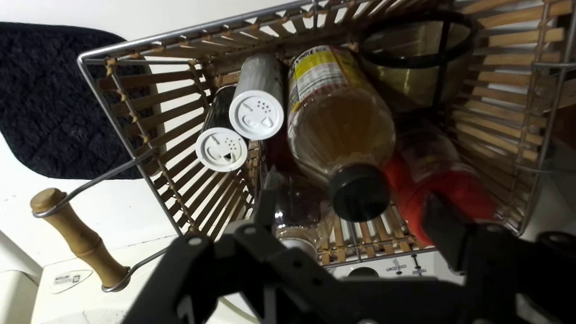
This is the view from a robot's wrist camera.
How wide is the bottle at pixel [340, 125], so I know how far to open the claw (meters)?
0.068 m wide.
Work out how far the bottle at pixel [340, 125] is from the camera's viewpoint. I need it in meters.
Looks like 0.202 m.
